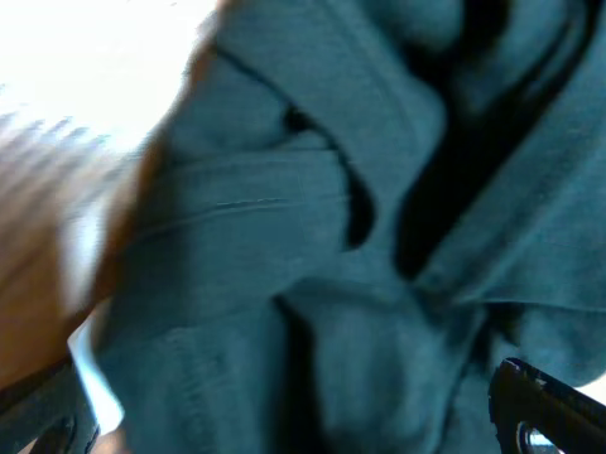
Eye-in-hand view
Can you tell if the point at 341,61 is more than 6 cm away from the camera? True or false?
True.

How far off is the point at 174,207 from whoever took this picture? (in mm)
84 mm.

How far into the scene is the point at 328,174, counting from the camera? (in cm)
9.4 cm.

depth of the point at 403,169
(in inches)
4.1 in.

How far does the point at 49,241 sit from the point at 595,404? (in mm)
110 mm.

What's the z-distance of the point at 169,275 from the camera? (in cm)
8.2 cm.

